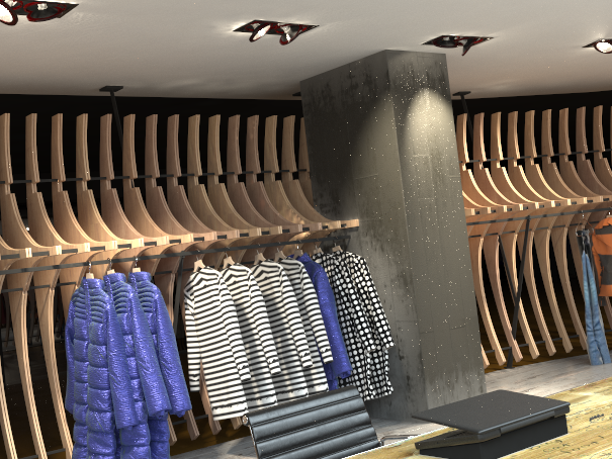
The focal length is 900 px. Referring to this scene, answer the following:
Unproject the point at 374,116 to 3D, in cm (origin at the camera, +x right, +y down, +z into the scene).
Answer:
(52, -86, 678)

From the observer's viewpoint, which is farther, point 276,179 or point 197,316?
point 276,179

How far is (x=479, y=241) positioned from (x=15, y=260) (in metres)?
4.49

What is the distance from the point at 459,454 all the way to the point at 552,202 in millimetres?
6128

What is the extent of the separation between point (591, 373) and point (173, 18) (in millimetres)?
4837

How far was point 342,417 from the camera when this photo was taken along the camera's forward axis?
3.01m

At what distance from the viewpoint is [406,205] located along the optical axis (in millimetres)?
6601

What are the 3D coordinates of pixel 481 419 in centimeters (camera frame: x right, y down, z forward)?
(46, 50, 235)

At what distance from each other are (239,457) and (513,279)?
3.73 metres

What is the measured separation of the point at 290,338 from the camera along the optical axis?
6.34m

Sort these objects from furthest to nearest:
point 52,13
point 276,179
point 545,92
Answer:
point 276,179, point 545,92, point 52,13

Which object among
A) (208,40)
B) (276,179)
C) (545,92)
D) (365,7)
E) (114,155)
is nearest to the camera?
(365,7)

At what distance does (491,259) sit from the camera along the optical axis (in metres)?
8.77

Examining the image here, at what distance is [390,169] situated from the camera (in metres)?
6.68

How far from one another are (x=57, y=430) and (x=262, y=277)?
10.3 feet

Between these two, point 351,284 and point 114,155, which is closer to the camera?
point 351,284

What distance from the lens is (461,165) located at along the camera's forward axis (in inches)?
343

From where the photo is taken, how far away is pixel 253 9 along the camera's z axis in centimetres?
521

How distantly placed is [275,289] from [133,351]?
1179 mm

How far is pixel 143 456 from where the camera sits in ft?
18.3

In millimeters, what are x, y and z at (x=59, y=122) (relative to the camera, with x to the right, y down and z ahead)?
(-1735, -755, 6426)

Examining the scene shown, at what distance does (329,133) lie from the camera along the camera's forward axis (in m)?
7.25

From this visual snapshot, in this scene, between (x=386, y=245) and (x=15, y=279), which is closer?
(x=15, y=279)
